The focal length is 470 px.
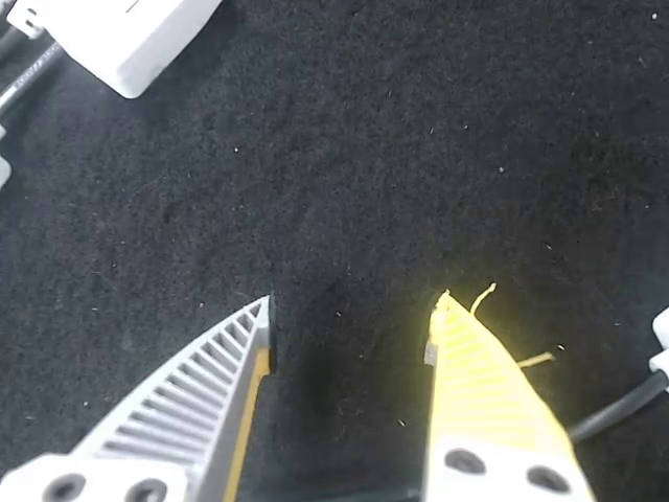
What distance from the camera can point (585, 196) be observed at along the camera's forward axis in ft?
0.484

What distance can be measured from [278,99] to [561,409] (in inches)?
4.96

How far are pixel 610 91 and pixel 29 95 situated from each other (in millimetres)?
188

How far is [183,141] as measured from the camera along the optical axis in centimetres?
15.2

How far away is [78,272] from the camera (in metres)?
0.145

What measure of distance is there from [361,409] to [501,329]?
0.155 ft

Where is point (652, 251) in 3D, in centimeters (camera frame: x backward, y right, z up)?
(-14.4, 10.0, -0.2)

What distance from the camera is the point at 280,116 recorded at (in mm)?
153

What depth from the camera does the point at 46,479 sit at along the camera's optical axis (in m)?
0.068

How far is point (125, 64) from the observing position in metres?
0.137

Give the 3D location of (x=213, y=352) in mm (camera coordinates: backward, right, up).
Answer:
(-105, -24, -24)

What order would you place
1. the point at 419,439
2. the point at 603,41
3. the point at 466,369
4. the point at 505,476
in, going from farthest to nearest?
the point at 603,41 → the point at 419,439 → the point at 466,369 → the point at 505,476

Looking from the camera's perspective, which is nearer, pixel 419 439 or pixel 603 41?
pixel 419 439

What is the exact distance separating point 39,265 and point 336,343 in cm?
9.4

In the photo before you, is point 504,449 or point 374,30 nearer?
point 504,449

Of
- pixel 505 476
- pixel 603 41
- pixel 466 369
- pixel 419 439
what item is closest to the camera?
pixel 505 476

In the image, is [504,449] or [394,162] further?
[394,162]

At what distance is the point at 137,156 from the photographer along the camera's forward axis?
151 millimetres

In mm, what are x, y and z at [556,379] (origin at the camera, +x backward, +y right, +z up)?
(-138, 68, -39)

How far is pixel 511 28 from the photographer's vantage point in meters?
0.158

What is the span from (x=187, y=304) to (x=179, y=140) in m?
0.052

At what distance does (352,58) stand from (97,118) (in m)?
0.085

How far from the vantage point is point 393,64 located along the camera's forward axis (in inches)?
6.13
